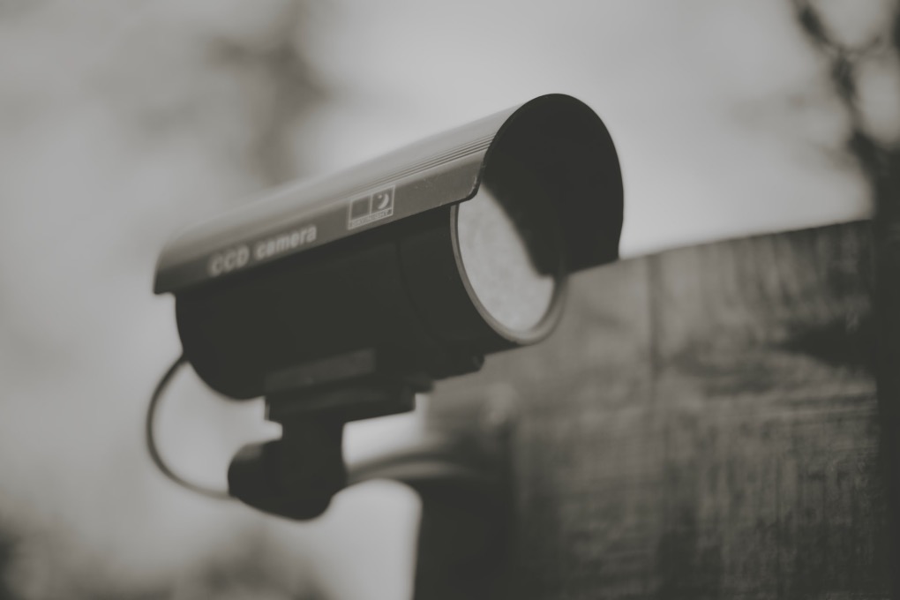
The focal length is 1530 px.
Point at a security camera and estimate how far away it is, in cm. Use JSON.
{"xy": [389, 281], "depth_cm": 49.0}
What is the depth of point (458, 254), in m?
0.48
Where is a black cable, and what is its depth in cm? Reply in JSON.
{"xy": [153, 445], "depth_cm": 57.6}
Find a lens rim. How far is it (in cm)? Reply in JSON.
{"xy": [490, 318], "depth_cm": 48.5}
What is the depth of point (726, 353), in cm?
56.2
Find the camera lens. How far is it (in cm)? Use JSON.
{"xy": [510, 254], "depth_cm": 51.2}
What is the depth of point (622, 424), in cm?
57.6
